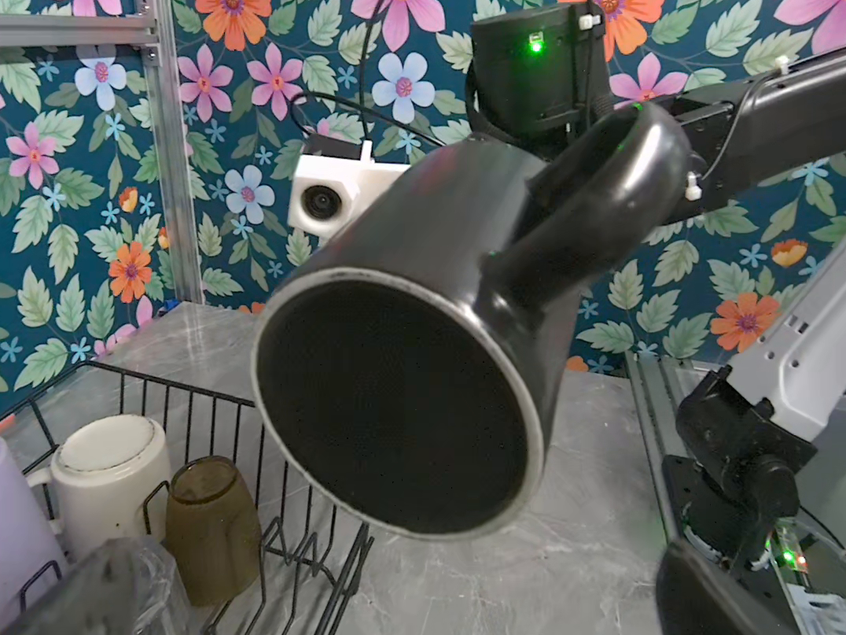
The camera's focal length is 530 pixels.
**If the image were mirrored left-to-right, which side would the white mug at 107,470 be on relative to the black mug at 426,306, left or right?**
right

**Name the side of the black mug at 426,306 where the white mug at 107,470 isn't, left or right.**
right

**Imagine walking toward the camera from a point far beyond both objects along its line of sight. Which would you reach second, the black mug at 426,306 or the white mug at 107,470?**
the black mug

